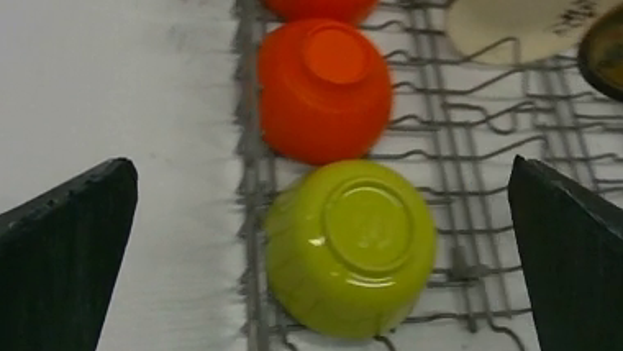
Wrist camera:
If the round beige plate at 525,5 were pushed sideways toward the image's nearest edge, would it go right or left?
right

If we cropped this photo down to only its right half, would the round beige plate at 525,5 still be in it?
yes

